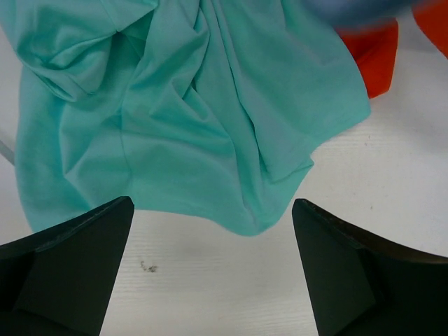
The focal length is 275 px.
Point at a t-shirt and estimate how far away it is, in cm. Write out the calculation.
Position in the image: (189, 119)
Edge pixels: (20, 117), (364, 117)
Size in pixels = 364 − 20 = 344 px
Physical size ≈ 30.5 cm
Depth = focal length × physical size / size in pixels = 275 × 30.5 / 344 = 24.4 cm
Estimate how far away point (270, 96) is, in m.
0.24
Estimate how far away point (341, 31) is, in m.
0.23
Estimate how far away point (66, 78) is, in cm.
20.7
